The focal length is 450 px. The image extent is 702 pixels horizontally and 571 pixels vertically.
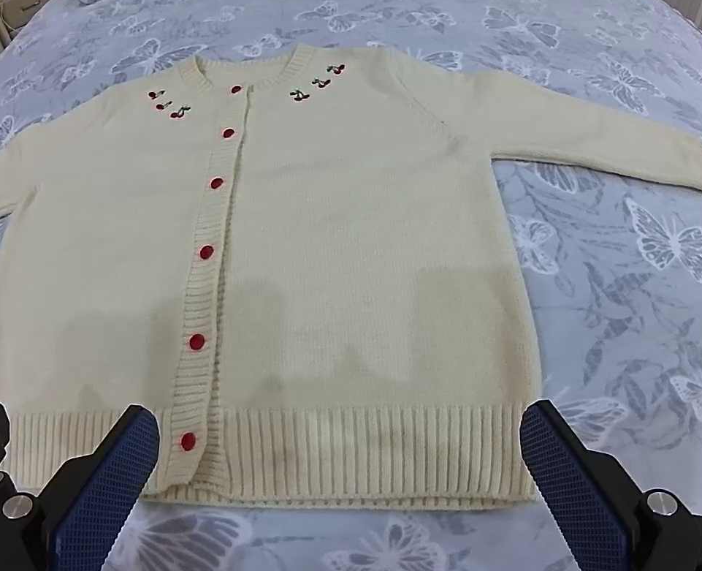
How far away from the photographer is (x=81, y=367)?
0.291 metres

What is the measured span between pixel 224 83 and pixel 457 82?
0.929 ft

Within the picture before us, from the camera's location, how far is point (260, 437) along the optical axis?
270 mm

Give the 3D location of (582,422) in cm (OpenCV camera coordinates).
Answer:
(15.9, 9.3, 27.1)

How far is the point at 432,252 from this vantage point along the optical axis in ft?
1.155

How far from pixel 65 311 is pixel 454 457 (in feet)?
1.030

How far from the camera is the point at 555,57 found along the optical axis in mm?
561

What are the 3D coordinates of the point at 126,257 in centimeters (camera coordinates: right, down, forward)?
(-18.8, -2.3, 34.8)

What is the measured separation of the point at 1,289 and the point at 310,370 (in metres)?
0.299

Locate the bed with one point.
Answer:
(410,560)

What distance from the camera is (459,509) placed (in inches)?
9.78

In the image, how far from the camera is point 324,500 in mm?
252

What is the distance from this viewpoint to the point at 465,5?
670 mm

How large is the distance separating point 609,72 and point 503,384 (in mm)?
546

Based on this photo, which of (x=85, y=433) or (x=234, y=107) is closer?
(x=85, y=433)

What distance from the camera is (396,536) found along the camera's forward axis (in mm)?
241

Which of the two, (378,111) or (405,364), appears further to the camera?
(378,111)

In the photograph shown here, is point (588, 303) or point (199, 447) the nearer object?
point (199, 447)
